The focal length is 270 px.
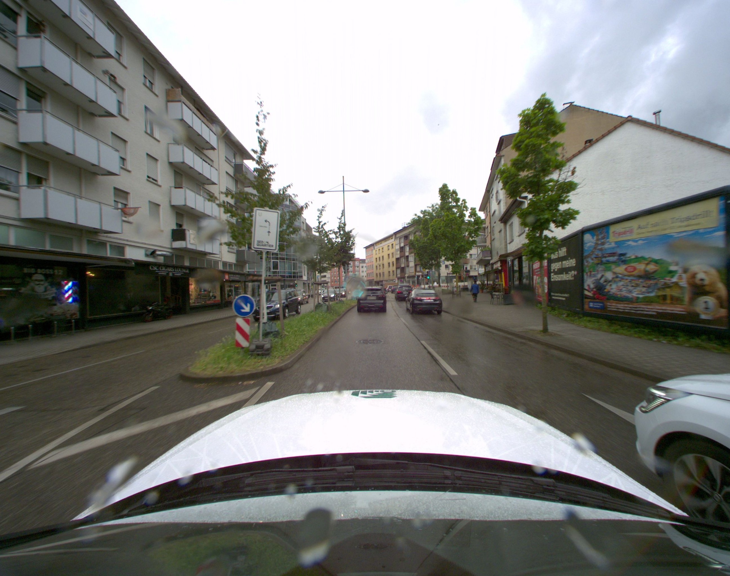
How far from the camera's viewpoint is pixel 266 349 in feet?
17.8

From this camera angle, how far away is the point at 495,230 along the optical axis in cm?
3037

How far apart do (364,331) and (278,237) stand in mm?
4763

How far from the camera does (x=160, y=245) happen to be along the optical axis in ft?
56.0

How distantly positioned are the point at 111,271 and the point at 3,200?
4.65 m

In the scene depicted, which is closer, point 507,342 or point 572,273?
point 507,342

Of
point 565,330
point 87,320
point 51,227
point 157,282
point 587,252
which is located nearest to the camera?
point 565,330

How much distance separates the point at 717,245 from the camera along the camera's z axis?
17.6 feet

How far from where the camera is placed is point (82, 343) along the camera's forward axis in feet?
30.9

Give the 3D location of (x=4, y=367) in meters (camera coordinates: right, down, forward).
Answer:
(-9.11, 1.99, 6.81)

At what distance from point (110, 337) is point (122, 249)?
20.8 ft

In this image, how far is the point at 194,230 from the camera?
2047 centimetres

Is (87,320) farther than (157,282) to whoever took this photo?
No

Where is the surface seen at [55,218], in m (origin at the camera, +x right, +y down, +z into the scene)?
(-12.04, -2.57, 10.45)

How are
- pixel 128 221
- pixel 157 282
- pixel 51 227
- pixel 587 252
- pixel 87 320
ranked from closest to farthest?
pixel 587 252
pixel 51 227
pixel 87 320
pixel 128 221
pixel 157 282

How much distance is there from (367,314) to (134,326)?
1170 cm

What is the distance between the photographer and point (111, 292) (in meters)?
13.9

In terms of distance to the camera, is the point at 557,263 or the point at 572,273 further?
the point at 557,263

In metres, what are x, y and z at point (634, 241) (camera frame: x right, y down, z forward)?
(6.83, -1.14, 7.04)

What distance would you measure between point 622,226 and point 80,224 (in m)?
19.3

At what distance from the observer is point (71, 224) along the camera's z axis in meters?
11.6

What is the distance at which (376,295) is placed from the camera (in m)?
16.3

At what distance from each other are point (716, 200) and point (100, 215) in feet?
66.0
